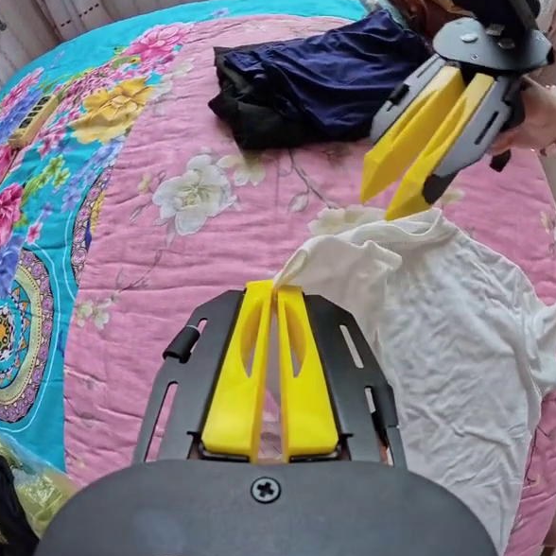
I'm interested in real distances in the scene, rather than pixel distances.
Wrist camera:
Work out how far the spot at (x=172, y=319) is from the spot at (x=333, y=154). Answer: ~26.8 centimeters
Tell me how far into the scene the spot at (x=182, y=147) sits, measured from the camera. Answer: ~32.0 centimeters
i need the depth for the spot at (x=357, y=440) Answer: ~6.0 centimeters
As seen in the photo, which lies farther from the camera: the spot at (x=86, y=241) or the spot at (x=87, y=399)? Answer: the spot at (x=86, y=241)
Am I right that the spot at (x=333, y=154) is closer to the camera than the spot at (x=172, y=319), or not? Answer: no
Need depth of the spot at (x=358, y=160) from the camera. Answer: ~30.7 centimeters
